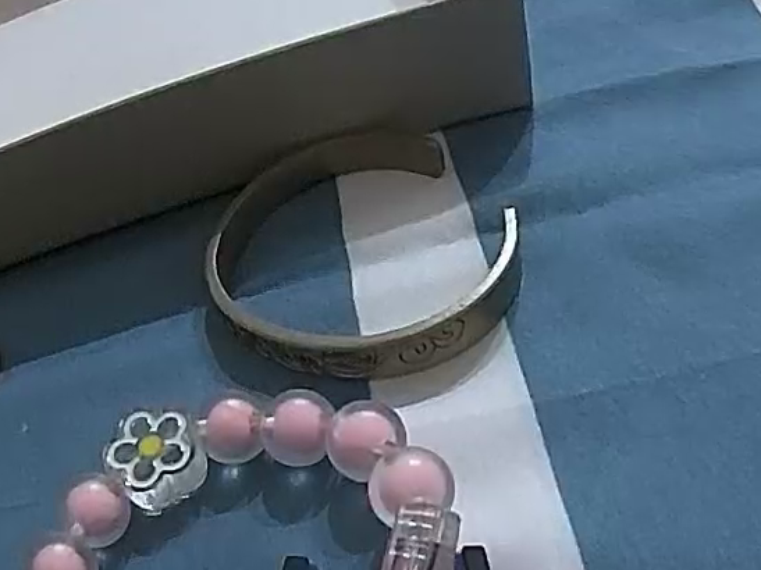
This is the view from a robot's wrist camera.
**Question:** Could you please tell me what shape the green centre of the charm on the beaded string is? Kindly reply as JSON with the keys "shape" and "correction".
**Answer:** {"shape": "round", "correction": "The centre of the charm is yellow, not green."}

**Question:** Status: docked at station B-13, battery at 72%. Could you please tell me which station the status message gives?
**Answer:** The status message gives station B-13.

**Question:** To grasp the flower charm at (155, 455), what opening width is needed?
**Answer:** 1.7 centimeters

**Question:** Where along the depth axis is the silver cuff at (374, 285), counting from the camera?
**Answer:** 17.6 centimeters

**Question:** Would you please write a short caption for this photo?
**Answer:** A metal cuff and pink beads rest on blue and white cloth.

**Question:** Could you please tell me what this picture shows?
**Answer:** An open metal cuff bracelet and a string of pink beads with a flower-shaped charm lie on blue and white fabric, beside a pale box.

